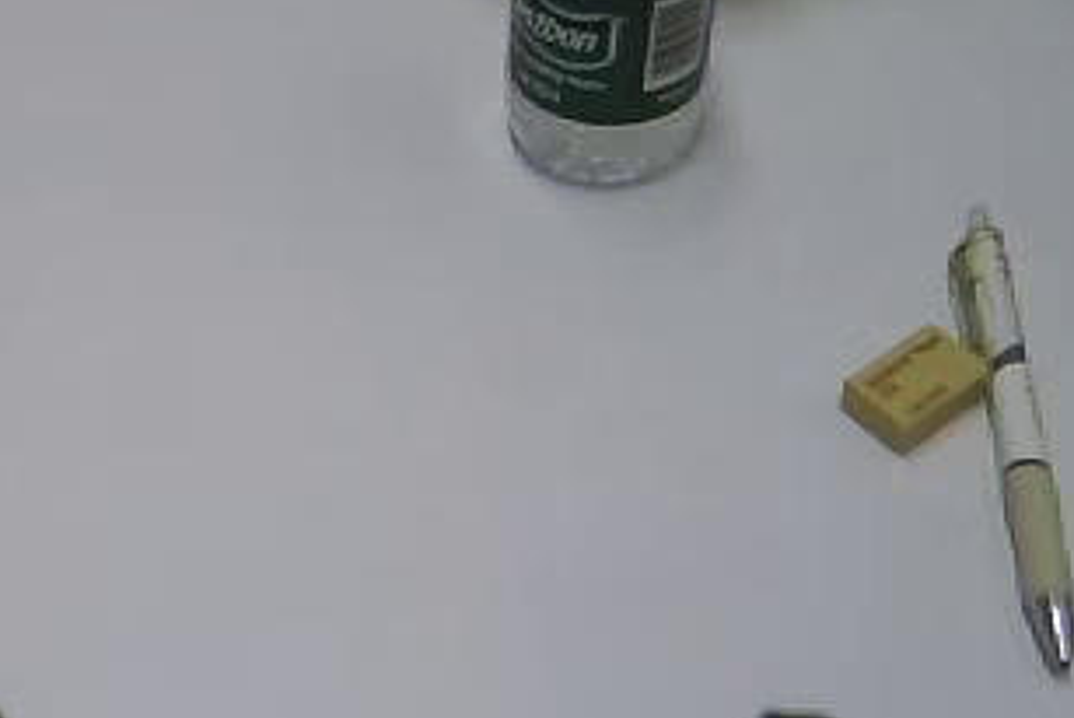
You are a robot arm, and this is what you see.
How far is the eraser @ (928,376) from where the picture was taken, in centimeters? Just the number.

43.9

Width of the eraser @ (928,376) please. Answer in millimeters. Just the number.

23

